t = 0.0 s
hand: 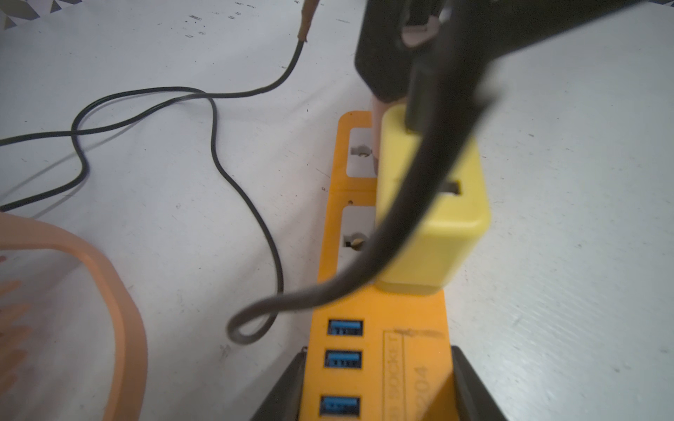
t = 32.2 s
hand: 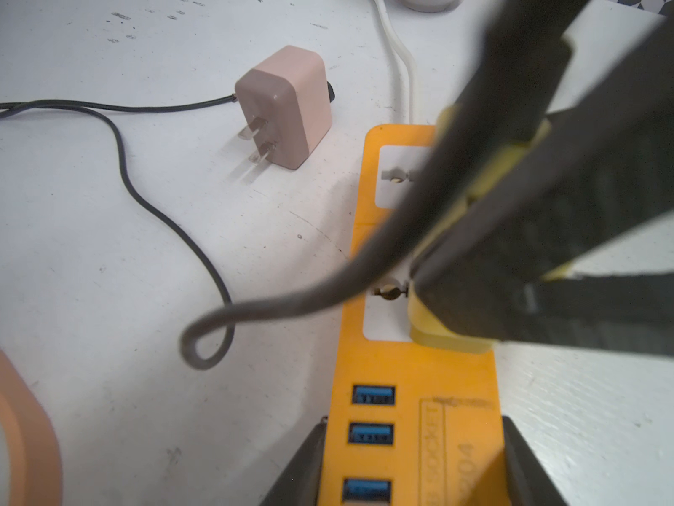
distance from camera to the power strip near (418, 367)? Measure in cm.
8.4 centimeters

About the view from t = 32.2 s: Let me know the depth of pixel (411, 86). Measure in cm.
21.2 centimeters

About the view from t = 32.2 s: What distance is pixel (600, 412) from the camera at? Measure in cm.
10.5 centimeters

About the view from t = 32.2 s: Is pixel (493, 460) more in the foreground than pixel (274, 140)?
yes

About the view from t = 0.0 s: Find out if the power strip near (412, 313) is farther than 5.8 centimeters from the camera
yes

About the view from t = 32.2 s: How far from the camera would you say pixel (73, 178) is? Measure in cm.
19.7 centimeters

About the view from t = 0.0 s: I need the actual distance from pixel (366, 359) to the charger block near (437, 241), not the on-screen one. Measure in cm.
5.1 centimeters

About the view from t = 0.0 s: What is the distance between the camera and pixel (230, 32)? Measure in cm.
27.0 centimeters

